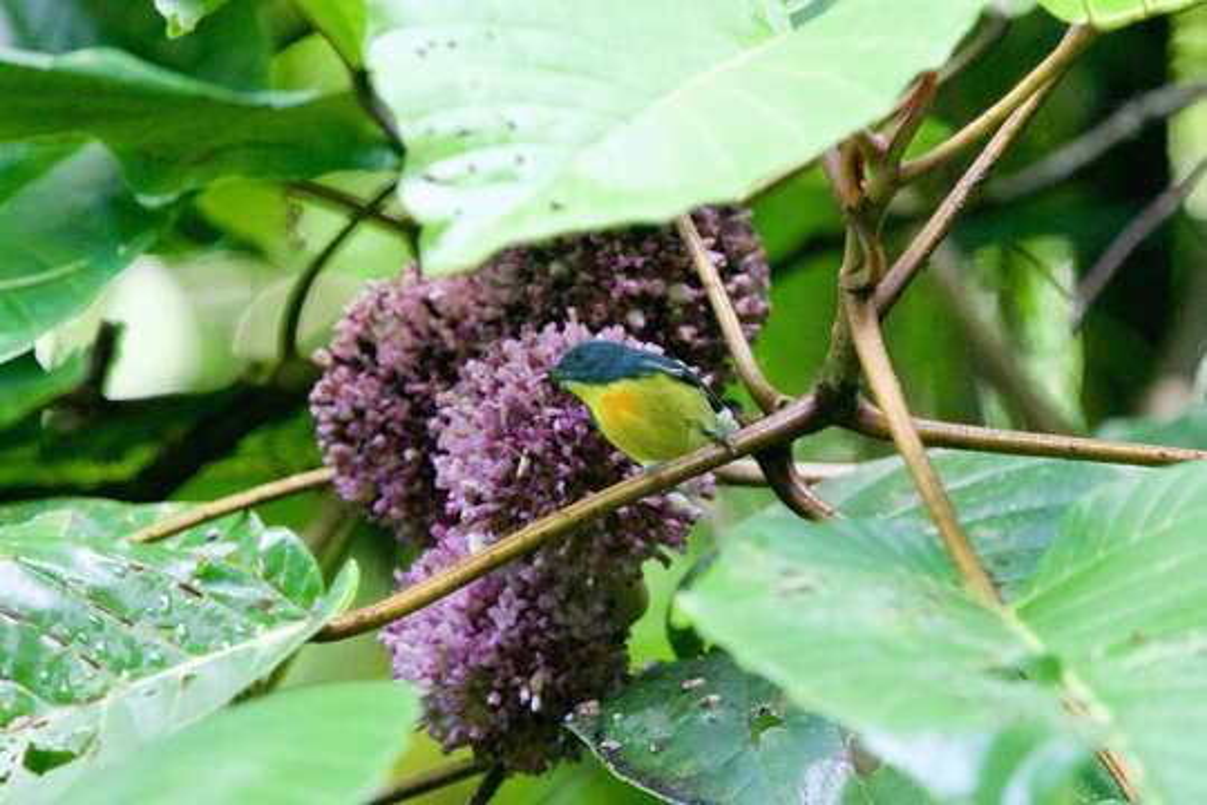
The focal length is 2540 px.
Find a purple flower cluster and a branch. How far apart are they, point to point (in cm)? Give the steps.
Purple flower cluster: at (517, 459), depth ≈ 90.1 cm
Branch: at (575, 517), depth ≈ 83.1 cm
Offset across the image ≈ 2.8 cm
Depth offset = 90.1 − 83.1 = 7.0 cm
Total distance = √(offset across the image² + depth offset²) = √(2.8² + 7.0²) = 7.5 cm
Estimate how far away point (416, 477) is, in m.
0.979
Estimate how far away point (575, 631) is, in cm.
91.4
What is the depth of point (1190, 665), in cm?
67.6
